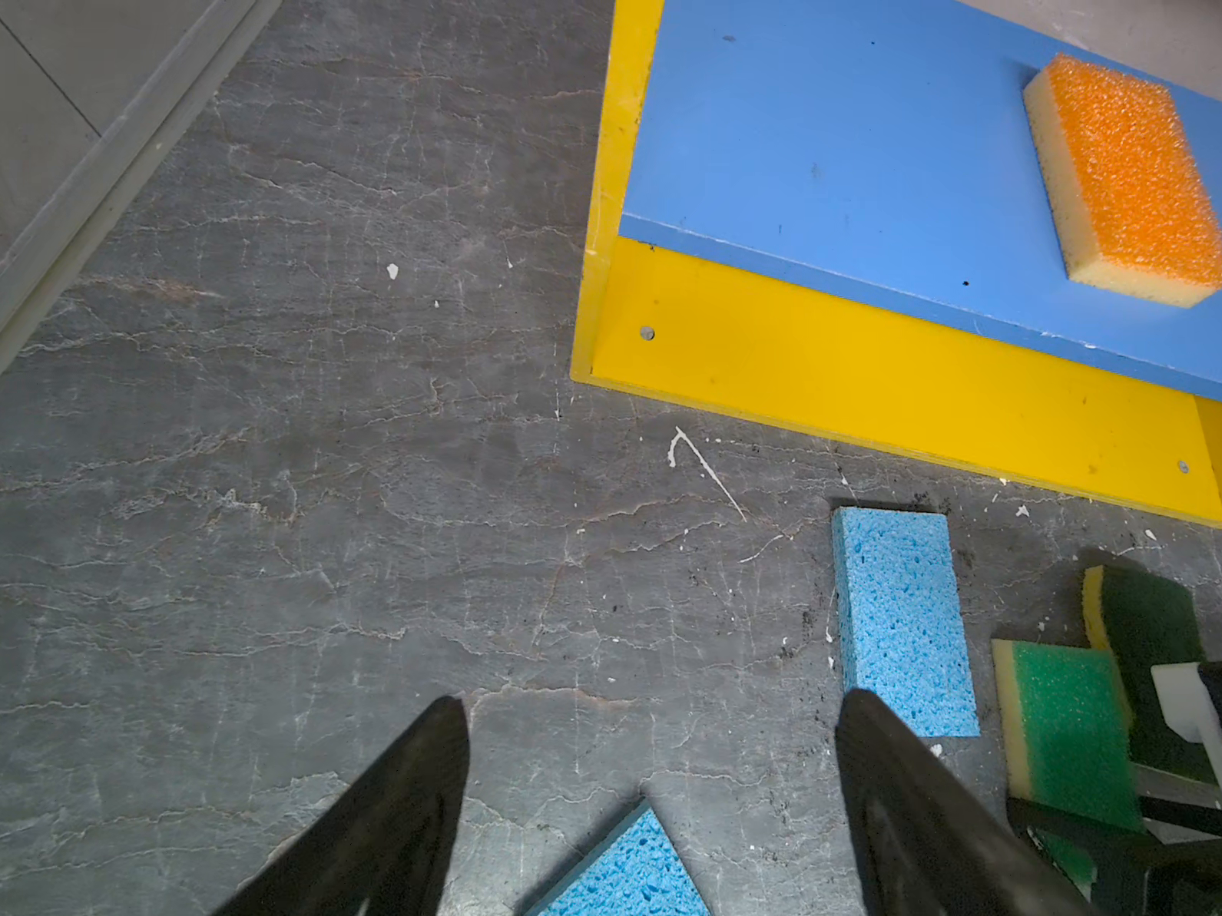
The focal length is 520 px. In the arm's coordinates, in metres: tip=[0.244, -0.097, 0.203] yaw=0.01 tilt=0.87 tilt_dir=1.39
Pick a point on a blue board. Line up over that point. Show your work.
Blue board: at (837, 164)
Where the gripper would land: (568, 689)
Gap right in the image ≈ 0.096 m
Gap up in the image ≈ 0.201 m
Image right, in the arm's axes = (cos(yaw), sin(yaw)) = (cos(0.01), sin(0.01)) = (1.000, 0.010)
Image up, in the arm's axes = (-sin(yaw), cos(yaw)) = (-0.010, 1.000)
Move = gap right × image right + gap up × image up = 0.096 × (1.000, 0.010) + 0.201 × (-0.010, 1.000) = (0.094, 0.202) m
Target = tip + move = (0.244, -0.097) + (0.094, 0.202) = (0.338, 0.105) m
Length of the move = √(0.094² + 0.202²) = 0.223 m
Already lined up (within 0.02 m)? 0.223 ≥ 0.02, so no
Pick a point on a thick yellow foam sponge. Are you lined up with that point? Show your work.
Thick yellow foam sponge: at (1140, 232)
Where the gripper would land: (568, 689)
Gap right in the image ≈ 0.227 m
Gap up in the image ≈ 0.173 m
Image right, in the arm's axes = (cos(yaw), sin(yaw)) = (cos(0.01), sin(0.01)) = (1.000, 0.010)
Image up, in the arm's axes = (-sin(yaw), cos(yaw)) = (-0.010, 1.000)
Move = gap right × image right + gap up × image up = 0.227 × (1.000, 0.010) + 0.173 × (-0.010, 1.000) = (0.225, 0.175) m
Target = tip + move = (0.244, -0.097) + (0.225, 0.175) = (0.469, 0.078) m
Length of the move = √(0.225² + 0.175²) = 0.285 m
Lined up (within 0.02 m)? 0.285 ≥ 0.02, so no
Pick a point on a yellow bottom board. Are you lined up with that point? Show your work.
Yellow bottom board: at (760, 350)
Where the gripper would land: (568, 689)
Gap right in the image ≈ 0.117 m
Gap up in the image ≈ 0.194 m
Image right, in the arm's axes = (cos(yaw), sin(yaw)) = (cos(0.01), sin(0.01)) = (1.000, 0.010)
Image up, in the arm's axes = (-sin(yaw), cos(yaw)) = (-0.010, 1.000)
Move = gap right × image right + gap up × image up = 0.117 × (1.000, 0.010) + 0.194 × (-0.010, 1.000) = (0.115, 0.195) m
Target = tip + move = (0.244, -0.097) + (0.115, 0.195) = (0.359, 0.098) m
Length of the move = √(0.115² + 0.195²) = 0.226 m
Lined up (within 0.02 m)? 0.226 ≥ 0.02, so no
